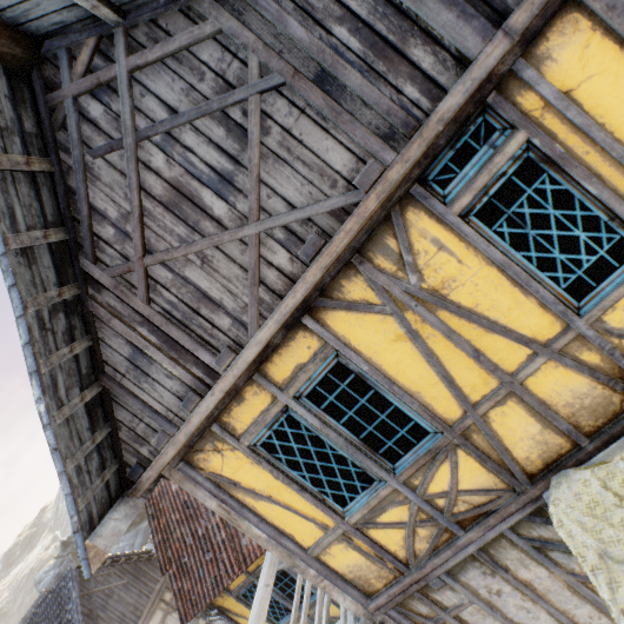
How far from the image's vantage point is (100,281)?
3.31 meters

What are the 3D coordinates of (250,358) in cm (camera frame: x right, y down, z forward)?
(-56, 41, 335)

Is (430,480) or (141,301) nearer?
(141,301)

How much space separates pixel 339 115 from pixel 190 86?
1.15m

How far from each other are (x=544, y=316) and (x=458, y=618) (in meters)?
3.65

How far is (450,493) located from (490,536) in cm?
64

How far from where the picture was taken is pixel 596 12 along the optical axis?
8.29 ft

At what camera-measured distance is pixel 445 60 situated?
8.26 ft

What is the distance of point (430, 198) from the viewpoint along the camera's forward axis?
3.00m

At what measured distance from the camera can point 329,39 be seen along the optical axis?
8.38 feet

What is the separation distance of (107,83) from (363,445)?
12.7 feet

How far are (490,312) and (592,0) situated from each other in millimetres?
2229

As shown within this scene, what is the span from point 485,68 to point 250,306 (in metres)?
2.40

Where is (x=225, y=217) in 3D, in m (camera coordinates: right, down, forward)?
(-0.71, -0.78, 3.03)

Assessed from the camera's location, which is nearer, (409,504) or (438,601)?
(409,504)

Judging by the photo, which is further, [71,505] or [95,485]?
[95,485]

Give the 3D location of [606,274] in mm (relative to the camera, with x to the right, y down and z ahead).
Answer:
(2330, -299, 3065)

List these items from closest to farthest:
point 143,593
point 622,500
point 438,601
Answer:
point 622,500
point 438,601
point 143,593

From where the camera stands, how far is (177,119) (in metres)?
2.81

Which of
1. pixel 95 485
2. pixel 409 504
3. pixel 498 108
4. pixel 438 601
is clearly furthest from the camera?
pixel 438 601

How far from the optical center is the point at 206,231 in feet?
10.1

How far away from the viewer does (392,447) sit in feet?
12.5

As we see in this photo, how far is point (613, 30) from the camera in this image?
2.55 m
